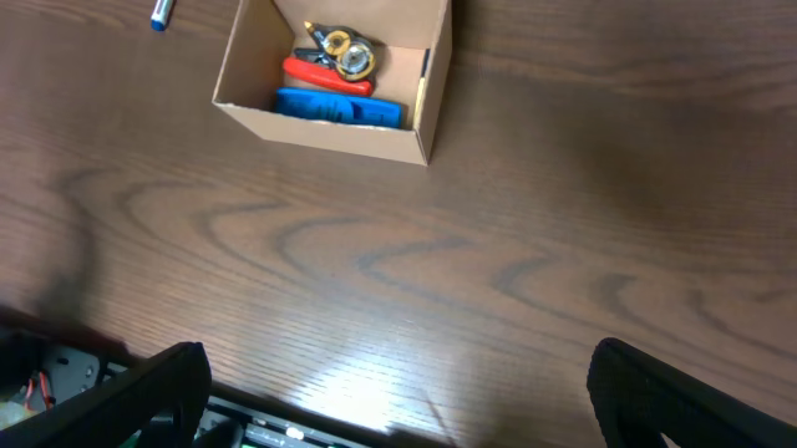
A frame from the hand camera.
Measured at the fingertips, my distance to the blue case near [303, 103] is 381 millimeters.
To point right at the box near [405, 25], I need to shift 8 millimeters to the right and 83 millimeters up.
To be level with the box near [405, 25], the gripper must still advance 385 millimeters.
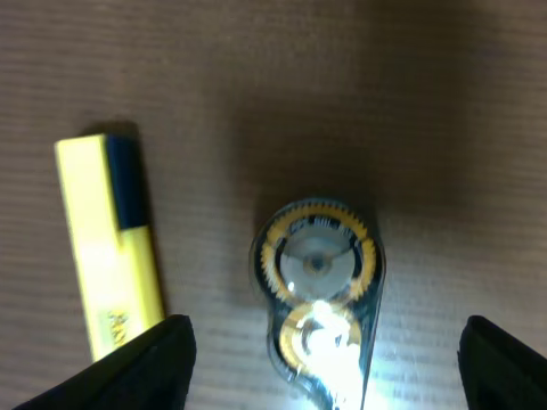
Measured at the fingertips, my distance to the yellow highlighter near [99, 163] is 91 millimeters.
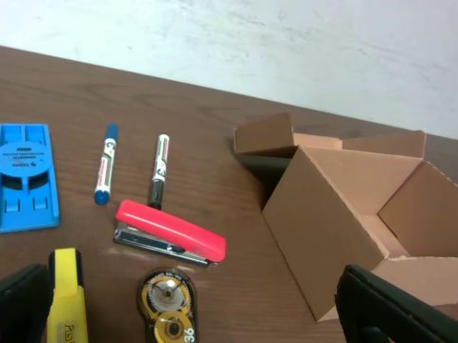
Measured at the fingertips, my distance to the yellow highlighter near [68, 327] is 154 millimeters.
